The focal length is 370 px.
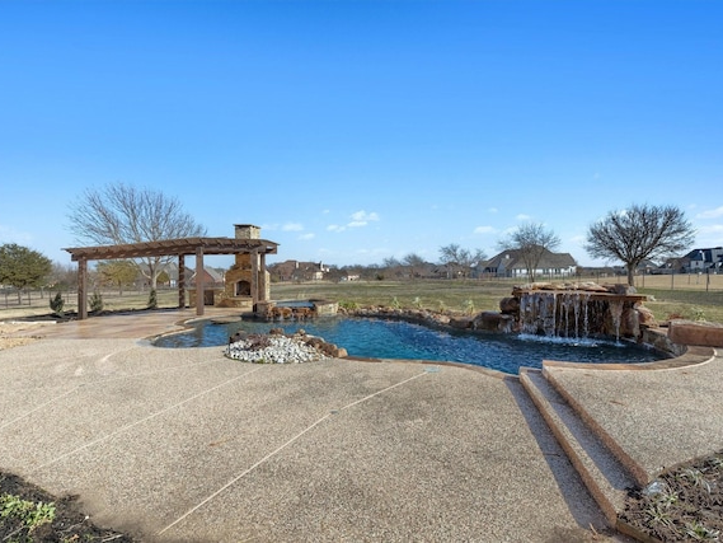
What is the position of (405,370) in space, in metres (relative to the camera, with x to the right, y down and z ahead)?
(0.74, 1.64, 6.08)

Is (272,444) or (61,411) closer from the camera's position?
(272,444)

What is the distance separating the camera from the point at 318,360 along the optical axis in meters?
7.01

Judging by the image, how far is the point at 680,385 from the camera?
469 cm

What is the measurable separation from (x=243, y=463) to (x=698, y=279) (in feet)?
151

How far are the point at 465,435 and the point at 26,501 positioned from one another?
3.56 meters

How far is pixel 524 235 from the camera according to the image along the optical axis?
4060 cm

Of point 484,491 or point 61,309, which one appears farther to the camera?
point 61,309

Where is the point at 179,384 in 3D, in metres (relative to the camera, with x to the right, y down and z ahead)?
(-2.71, 1.70, 5.59)

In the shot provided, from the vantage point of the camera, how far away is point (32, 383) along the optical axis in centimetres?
578

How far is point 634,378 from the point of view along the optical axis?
504 centimetres

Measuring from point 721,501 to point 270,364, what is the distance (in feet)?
19.5

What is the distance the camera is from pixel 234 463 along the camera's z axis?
128 inches

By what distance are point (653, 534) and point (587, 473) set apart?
2.29ft

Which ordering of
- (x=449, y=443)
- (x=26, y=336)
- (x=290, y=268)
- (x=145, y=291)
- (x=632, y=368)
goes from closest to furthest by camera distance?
1. (x=449, y=443)
2. (x=632, y=368)
3. (x=26, y=336)
4. (x=145, y=291)
5. (x=290, y=268)

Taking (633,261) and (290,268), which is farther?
(290,268)

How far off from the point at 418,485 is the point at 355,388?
2.43 meters

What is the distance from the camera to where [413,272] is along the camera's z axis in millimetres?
58793

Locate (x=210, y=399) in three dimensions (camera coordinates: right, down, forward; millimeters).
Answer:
(-1977, 1686, 4888)

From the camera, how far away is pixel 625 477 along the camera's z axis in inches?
108

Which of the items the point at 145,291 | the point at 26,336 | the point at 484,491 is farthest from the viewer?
the point at 145,291

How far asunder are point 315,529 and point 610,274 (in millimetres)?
68523

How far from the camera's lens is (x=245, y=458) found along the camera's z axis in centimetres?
334
